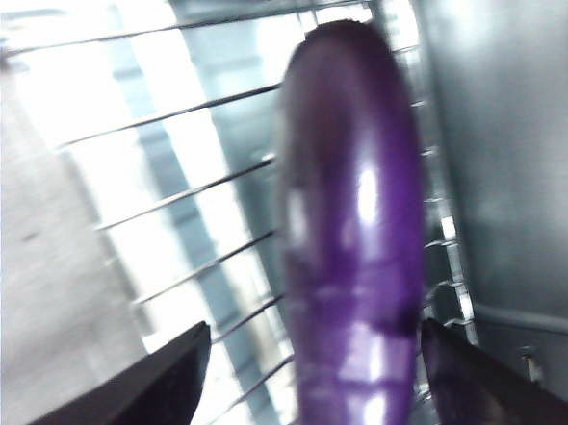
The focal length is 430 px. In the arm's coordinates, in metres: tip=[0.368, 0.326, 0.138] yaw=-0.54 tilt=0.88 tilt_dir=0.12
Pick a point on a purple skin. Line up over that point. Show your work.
Purple skin: at (350, 261)
Going straight down, the gripper lands at: (319, 333)
Gap right in the image ≈ -0.006 m, after correcting for the viewing angle (in raw pixels, the point is right of the landing spot)
Gap up in the image ≈ 0.020 m
Image right, in the arm's axes = (cos(yaw), sin(yaw)) = (cos(-0.54), sin(-0.54)) = (0.858, -0.514)
Image up, in the arm's axes = (-sin(yaw), cos(yaw)) = (0.514, 0.858)
Move = gap right × image right + gap up × image up = -0.006 × (0.858, -0.514) + 0.020 × (0.514, 0.858) = (0.005, 0.020) m
Target = tip + move = (0.368, 0.326) + (0.005, 0.020) = (0.373, 0.346) m
Distance to move = √(0.005² + 0.020²) = 0.021 m
Lined up already (within 0.02 m)? 0.021 ≥ 0.02, so no
